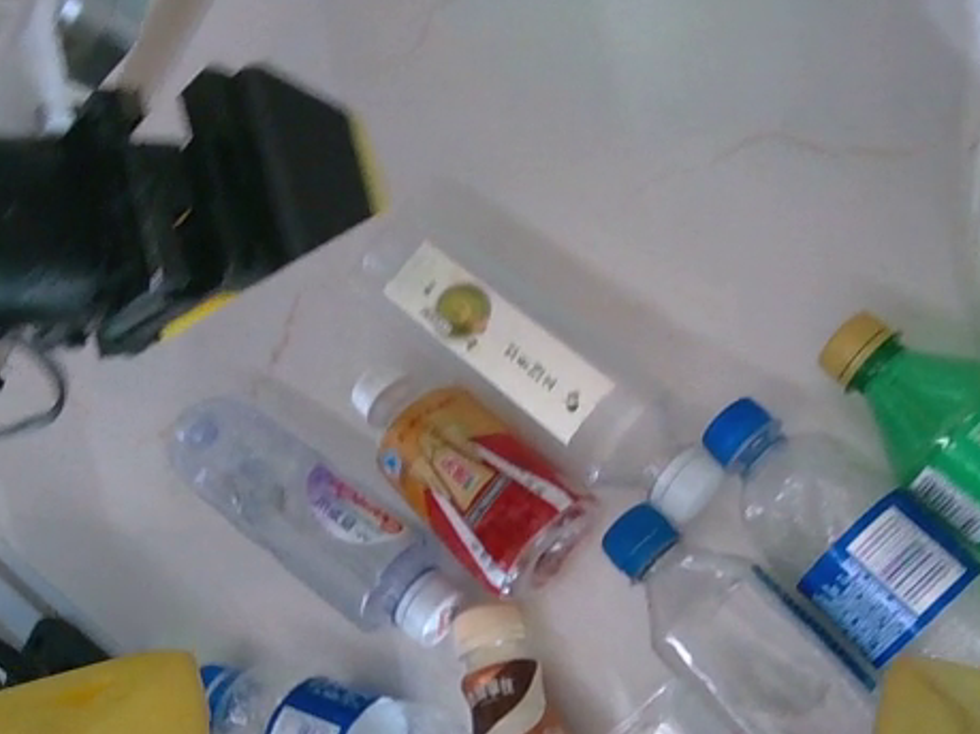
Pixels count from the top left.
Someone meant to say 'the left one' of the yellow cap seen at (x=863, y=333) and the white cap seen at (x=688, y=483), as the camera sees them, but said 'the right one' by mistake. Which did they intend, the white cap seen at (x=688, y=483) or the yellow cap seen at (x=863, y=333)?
the white cap
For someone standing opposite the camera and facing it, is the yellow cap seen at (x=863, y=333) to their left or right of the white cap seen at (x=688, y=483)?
left
